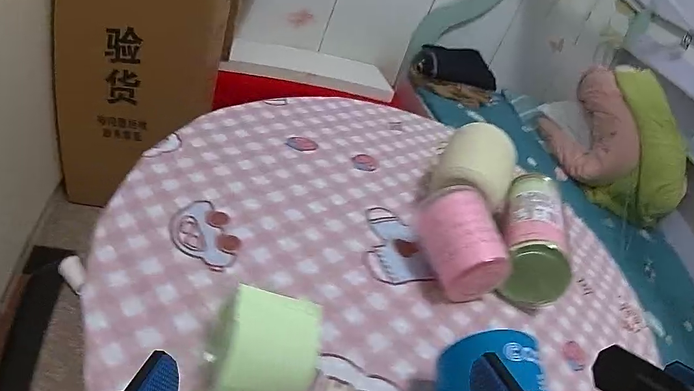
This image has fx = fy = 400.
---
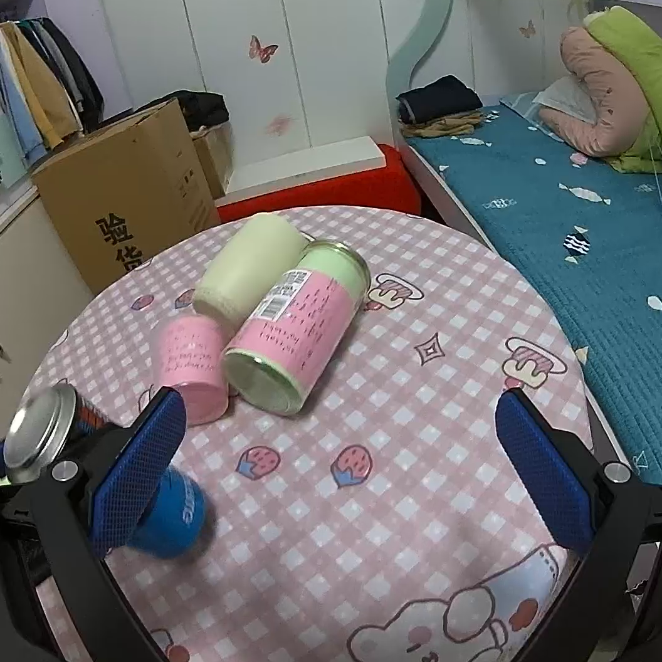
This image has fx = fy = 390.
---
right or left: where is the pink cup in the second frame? Left
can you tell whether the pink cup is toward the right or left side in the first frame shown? Right
